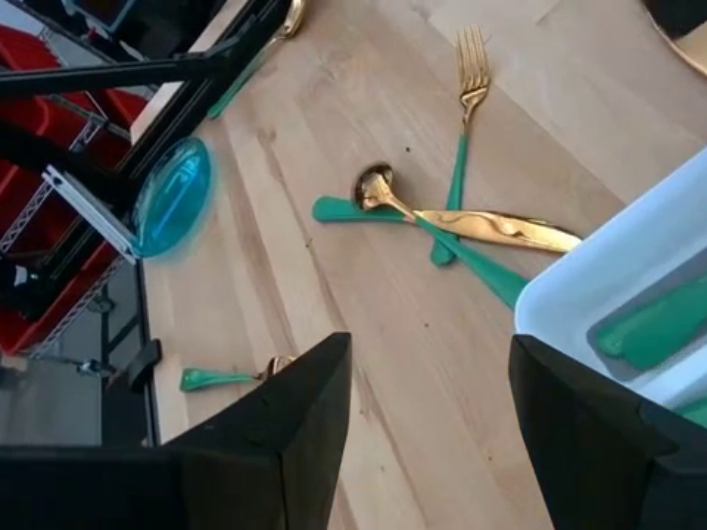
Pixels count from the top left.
Point <551, 424> — depth?
Answer: 8.2 cm
Now find how far point <27, 367> is from point <551, 424>.
Answer: 372.6 cm
Compare the depth of point <609, 252> and point <77, 354>; which is closer to the camera?
Answer: point <609, 252>
Who's farther from the camera here, point <27, 367> or point <706, 299>?
Answer: point <27, 367>
Now find how far point <95, 181> is from point <81, 180>.
Answer: 1.5 cm
What is the depth value of point <95, 181>?
Answer: 63.9 cm
